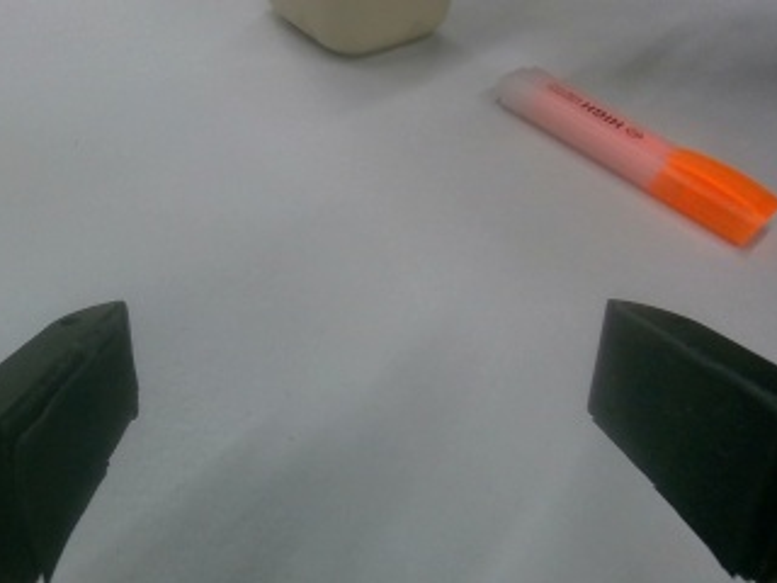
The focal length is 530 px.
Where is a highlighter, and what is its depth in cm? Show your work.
Pixel: (637, 151)
Edges: (508, 78), (766, 225)
Size in the image = √((766 - 508)² + (225 - 78)²) = 297 px
True size ≈ 11.7 cm
Distance = focal length · true size / size in the image = 530 · 11.7 / 297 = 20.9 cm
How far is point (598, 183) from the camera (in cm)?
21.7
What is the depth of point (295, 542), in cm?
12.3
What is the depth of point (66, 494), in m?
0.07
